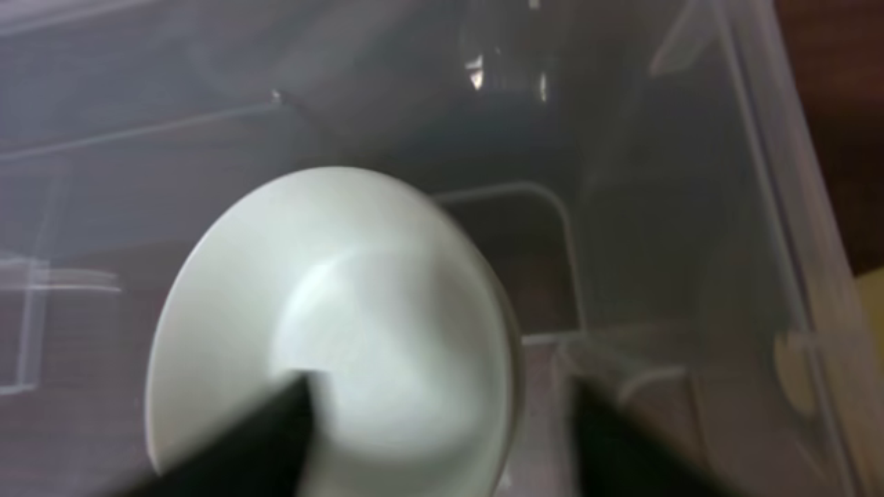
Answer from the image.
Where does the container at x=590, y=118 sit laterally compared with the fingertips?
Right 71mm.
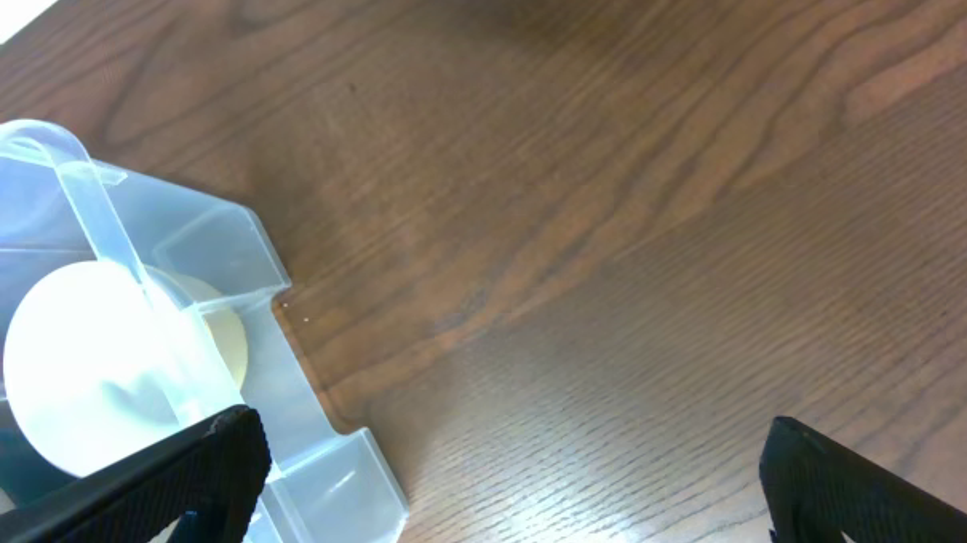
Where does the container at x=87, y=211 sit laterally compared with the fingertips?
Left 172mm.
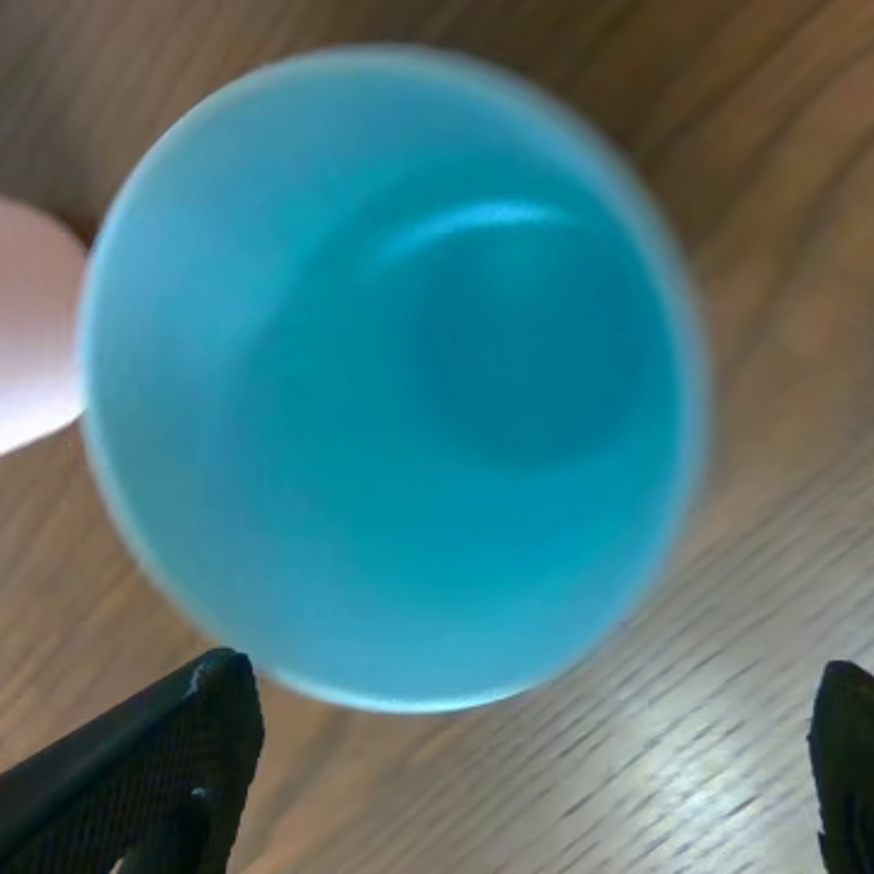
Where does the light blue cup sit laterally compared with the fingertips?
Left 28mm.
